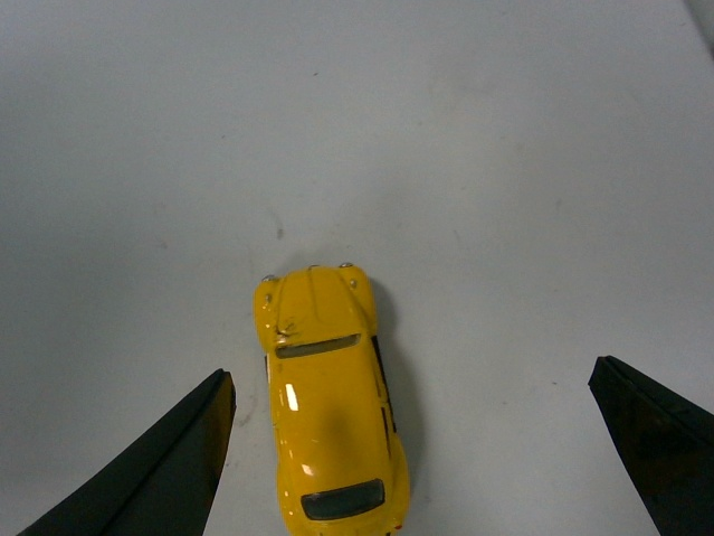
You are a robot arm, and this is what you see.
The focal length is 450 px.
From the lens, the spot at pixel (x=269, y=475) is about 17.5 cm away.
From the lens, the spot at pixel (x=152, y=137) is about 23.2 cm away.
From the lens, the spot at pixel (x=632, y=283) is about 21.4 cm away.
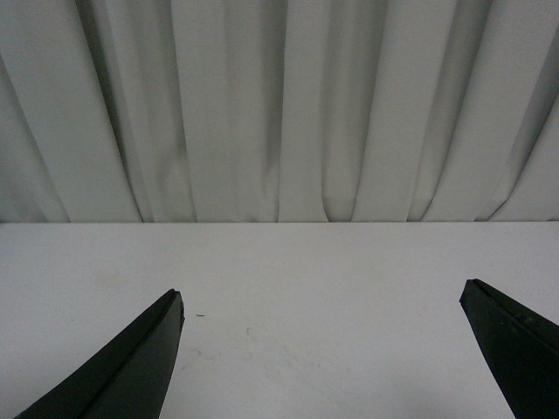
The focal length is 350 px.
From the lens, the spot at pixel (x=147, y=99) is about 50.4 cm away.
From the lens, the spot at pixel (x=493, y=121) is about 48.7 cm away.
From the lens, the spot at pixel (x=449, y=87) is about 48.3 cm away.
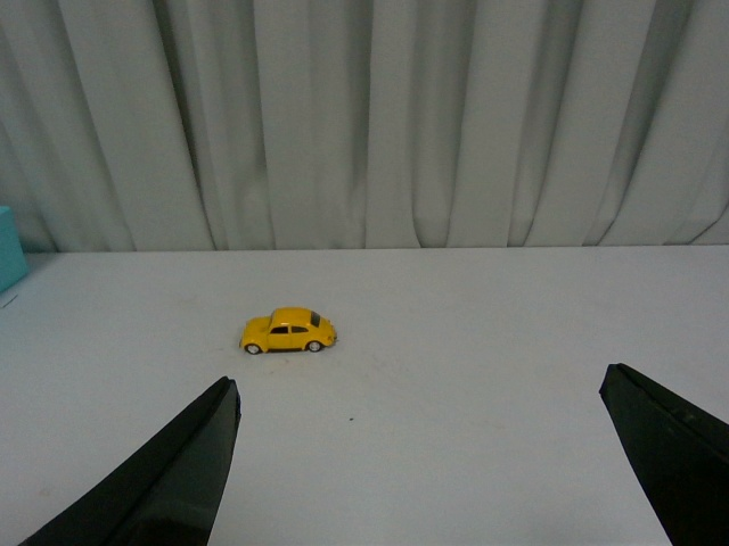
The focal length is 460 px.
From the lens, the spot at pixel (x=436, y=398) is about 45.2 cm away.
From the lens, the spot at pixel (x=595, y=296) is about 61.3 cm away.
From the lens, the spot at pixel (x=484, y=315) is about 57.5 cm away.
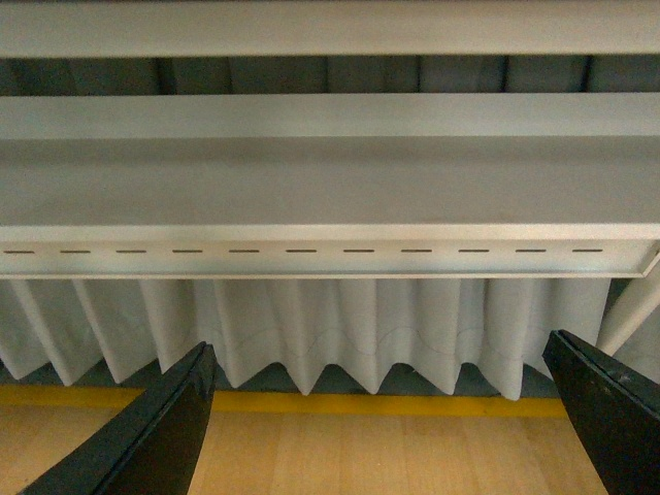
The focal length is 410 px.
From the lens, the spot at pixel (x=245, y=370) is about 78.9 cm away.
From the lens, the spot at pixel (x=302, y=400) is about 80.3 cm away.
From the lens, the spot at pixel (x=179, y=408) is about 8.0 cm away.
